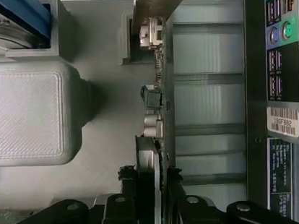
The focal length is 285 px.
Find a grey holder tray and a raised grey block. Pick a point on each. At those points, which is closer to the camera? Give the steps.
Grey holder tray: pixel (103, 62), depth ≈ 21.6 cm
Raised grey block: pixel (24, 108), depth ≈ 7.5 cm
Compare the depths: 7.5 < 21.6
Answer: raised grey block
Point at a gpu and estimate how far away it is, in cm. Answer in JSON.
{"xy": [159, 105], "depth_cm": 14.8}
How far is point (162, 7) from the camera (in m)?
0.12
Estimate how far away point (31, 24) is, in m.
0.14
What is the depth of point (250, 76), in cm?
20.6
